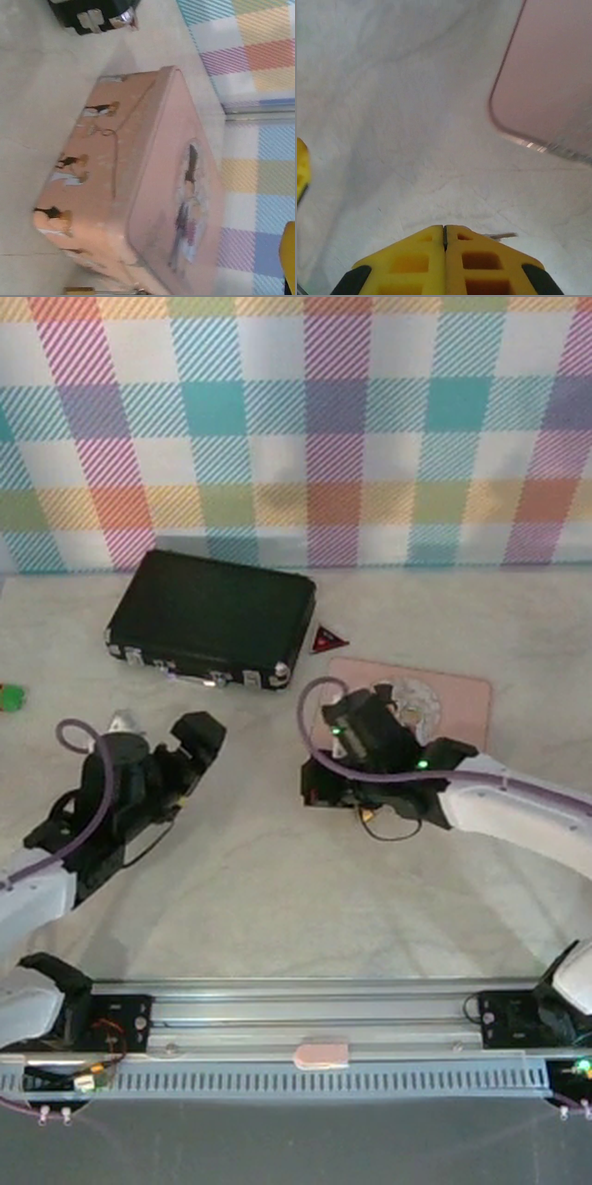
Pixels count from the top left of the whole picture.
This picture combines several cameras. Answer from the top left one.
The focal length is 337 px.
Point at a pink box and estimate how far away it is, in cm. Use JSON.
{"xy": [139, 190], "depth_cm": 24.1}
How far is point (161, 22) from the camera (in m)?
0.516
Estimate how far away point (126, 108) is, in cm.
30.3
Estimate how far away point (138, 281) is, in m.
0.277
